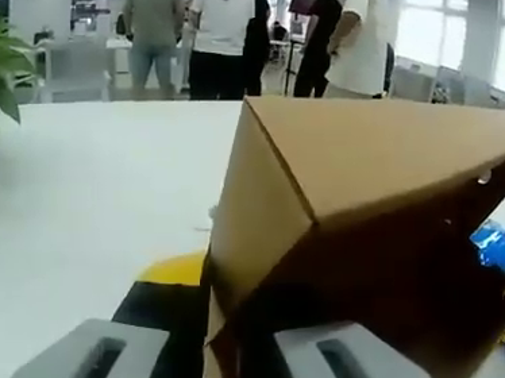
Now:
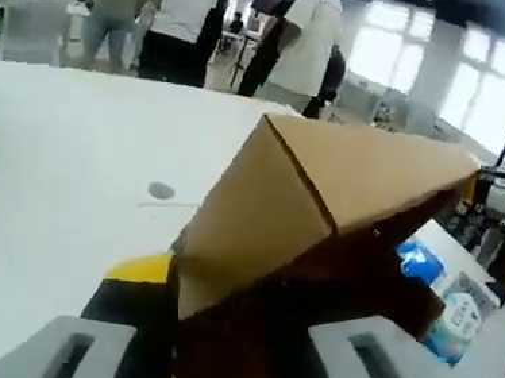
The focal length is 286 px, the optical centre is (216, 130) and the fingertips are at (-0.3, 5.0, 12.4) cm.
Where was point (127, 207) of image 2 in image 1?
[180, 226]
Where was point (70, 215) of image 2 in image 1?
[122, 245]
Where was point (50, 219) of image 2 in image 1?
[102, 251]
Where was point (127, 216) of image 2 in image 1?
[178, 233]
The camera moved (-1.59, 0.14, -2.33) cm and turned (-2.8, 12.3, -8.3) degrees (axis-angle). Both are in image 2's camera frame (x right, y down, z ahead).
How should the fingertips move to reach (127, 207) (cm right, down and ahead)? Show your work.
In image 1: (180, 226)
Lens distortion: too large to triangulate
Depth by eye ≈ 36.1 cm
Right of the camera ≈ -11.9 cm
Down from the camera ≈ 10.3 cm
Offset = (right, down, depth) - fingertips = (-11.9, 10.3, 36.1) - (-0.3, 5.0, 12.4) = (-11.6, 5.3, 23.7) cm
Between the fingers? no
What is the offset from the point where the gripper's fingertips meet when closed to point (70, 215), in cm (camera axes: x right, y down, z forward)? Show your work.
In image 1: (122, 245)
Lens distortion: too large to triangulate
Depth by eye ≈ 30.8 cm
Right of the camera ≈ -17.9 cm
Down from the camera ≈ 10.4 cm
Offset = (right, down, depth) - fingertips = (-17.9, 10.4, 30.8) - (-0.3, 5.0, 12.4) = (-17.6, 5.4, 18.4) cm
Between the fingers? no
